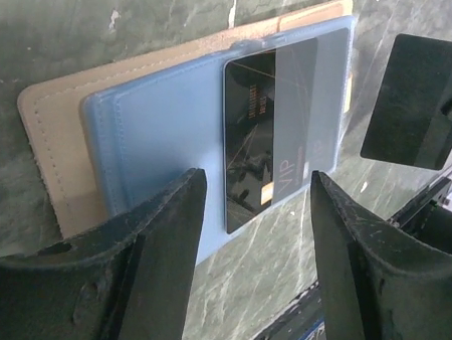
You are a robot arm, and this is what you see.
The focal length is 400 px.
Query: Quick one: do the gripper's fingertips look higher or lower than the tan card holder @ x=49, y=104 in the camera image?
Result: lower
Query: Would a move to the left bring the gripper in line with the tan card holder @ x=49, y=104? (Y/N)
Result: Y
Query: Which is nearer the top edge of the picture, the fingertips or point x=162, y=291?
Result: the fingertips
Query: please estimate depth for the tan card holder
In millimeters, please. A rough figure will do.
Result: ~110 millimetres
